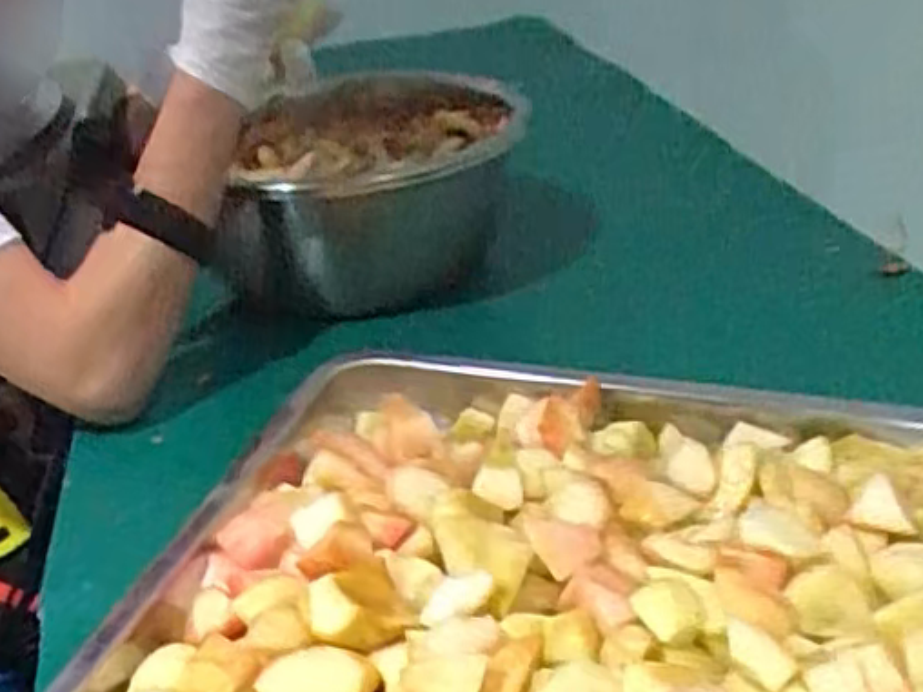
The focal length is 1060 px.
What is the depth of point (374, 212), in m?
0.78
